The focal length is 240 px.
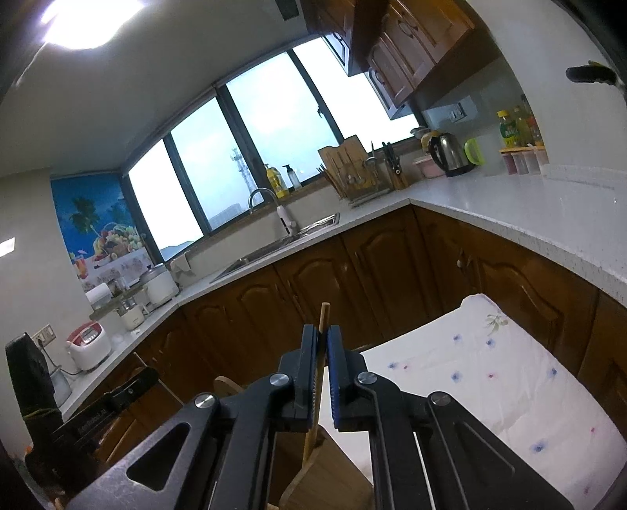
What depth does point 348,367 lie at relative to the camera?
0.086m

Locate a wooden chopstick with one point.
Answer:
[323,314]

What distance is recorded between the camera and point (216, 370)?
139.3cm

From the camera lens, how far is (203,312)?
51.09 inches

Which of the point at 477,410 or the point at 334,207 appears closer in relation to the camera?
the point at 477,410

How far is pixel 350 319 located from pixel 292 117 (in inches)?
58.60

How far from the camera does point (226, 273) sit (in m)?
1.382

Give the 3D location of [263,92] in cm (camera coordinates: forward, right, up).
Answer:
(150.0, -43.4, 139.1)

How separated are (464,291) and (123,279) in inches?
86.80

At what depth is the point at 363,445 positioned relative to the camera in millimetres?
228

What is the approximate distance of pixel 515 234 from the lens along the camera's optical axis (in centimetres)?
30.2

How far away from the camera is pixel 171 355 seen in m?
1.106

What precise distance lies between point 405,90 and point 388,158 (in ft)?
1.408

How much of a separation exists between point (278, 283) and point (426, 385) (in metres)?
0.983

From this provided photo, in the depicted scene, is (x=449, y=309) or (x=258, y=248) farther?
(x=258, y=248)

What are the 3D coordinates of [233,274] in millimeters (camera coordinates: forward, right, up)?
(1197, -435, -29)

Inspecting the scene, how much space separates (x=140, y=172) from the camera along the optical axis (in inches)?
69.02

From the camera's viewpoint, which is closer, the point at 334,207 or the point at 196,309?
the point at 196,309
